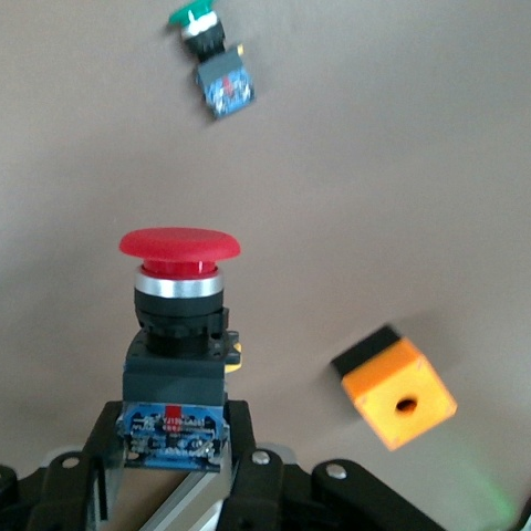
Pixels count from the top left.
The estimated length of the red button is 3.9cm.
